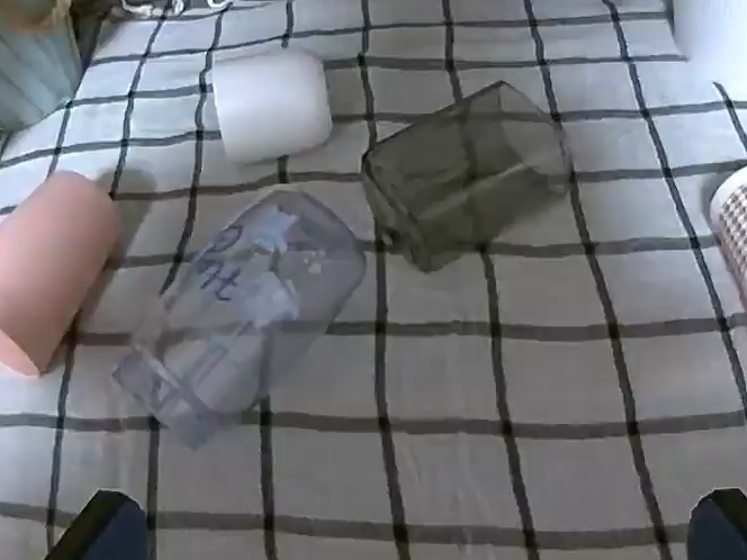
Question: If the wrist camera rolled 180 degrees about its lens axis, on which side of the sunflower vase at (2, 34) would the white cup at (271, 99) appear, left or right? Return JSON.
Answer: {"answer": "left"}

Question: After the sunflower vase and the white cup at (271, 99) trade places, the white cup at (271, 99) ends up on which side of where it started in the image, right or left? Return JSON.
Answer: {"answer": "left"}

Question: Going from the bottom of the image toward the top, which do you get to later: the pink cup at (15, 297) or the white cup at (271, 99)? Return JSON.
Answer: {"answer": "the white cup"}

